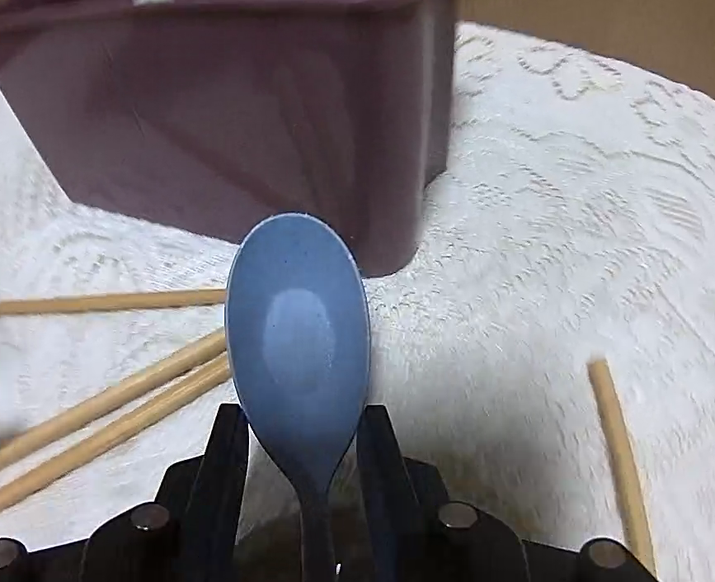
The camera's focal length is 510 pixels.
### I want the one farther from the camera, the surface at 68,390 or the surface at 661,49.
surface at 661,49

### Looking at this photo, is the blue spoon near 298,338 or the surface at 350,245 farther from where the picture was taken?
surface at 350,245

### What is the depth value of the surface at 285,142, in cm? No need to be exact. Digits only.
14

